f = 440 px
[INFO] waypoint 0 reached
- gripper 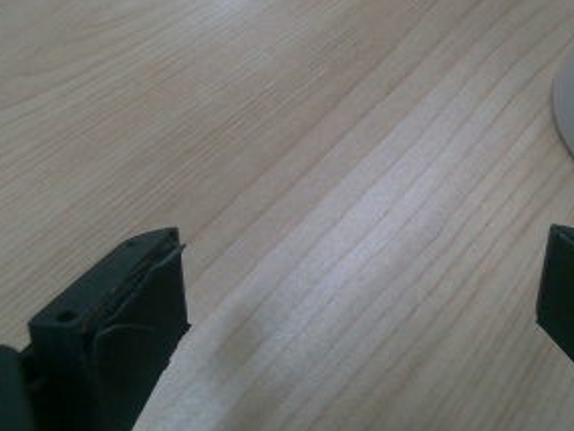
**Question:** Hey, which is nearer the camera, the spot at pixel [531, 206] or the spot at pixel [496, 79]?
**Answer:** The spot at pixel [531, 206].

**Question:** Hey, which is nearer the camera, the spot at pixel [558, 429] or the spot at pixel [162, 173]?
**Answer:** The spot at pixel [558, 429].

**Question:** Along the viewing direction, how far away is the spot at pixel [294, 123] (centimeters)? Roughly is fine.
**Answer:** Approximately 15 centimetres.

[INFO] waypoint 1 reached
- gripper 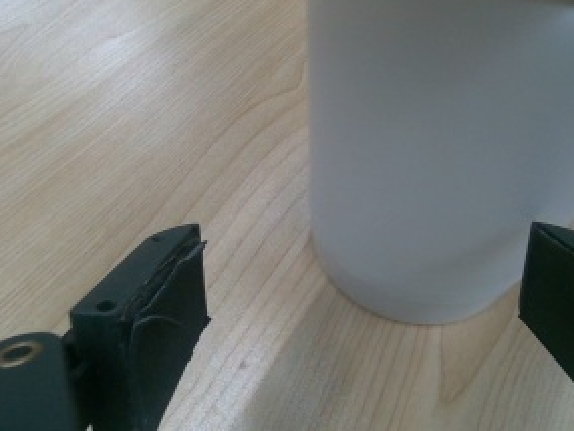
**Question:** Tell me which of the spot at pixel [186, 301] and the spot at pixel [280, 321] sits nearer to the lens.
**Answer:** The spot at pixel [186, 301].

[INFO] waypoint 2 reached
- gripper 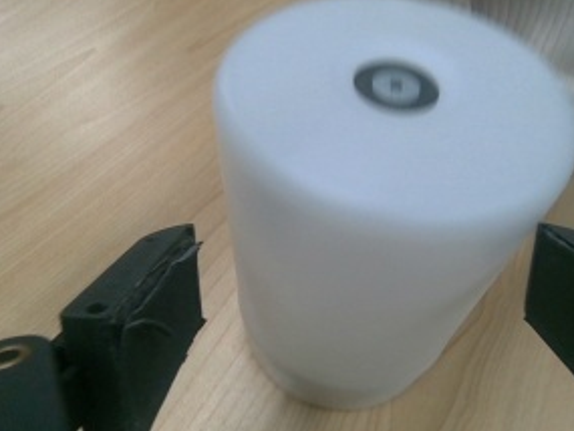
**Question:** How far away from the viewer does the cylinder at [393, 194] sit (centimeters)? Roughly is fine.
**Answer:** Approximately 8 centimetres.

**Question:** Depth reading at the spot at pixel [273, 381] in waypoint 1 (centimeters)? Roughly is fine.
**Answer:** Approximately 15 centimetres.

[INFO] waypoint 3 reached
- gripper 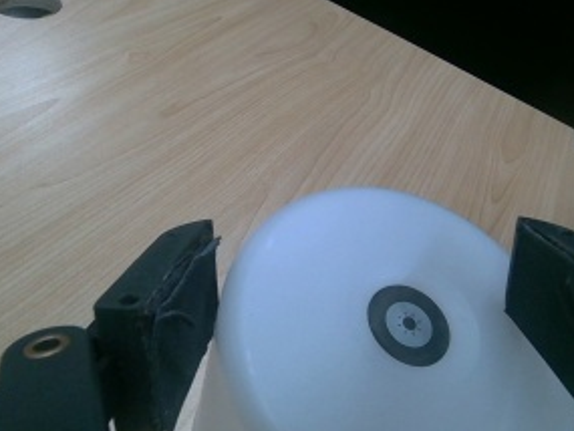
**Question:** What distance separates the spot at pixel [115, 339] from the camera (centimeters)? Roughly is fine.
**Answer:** Approximately 7 centimetres.

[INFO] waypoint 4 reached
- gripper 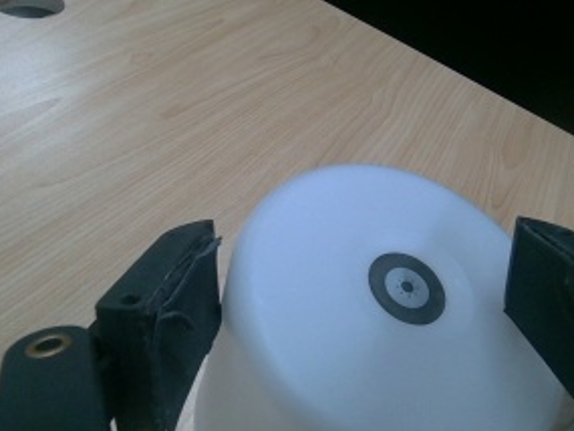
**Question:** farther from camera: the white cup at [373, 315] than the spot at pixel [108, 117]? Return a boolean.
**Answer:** False

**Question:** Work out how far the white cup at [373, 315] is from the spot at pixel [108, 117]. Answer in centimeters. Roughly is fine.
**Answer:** Approximately 25 centimetres.

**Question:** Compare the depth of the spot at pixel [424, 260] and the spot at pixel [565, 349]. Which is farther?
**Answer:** The spot at pixel [424, 260].

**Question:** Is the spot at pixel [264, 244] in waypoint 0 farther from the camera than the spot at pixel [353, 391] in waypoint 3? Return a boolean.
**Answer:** True

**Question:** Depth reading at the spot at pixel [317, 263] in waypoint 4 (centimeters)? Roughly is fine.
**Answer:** Approximately 9 centimetres.

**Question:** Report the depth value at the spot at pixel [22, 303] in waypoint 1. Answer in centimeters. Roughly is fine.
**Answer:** Approximately 17 centimetres.

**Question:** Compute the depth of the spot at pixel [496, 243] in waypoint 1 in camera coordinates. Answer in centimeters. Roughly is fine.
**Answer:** Approximately 9 centimetres.

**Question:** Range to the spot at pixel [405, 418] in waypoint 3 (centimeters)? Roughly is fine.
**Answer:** Approximately 9 centimetres.

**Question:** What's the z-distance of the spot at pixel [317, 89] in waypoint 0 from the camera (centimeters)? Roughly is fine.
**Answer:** Approximately 16 centimetres.

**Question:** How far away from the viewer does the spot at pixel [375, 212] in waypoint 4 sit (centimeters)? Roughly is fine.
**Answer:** Approximately 10 centimetres.

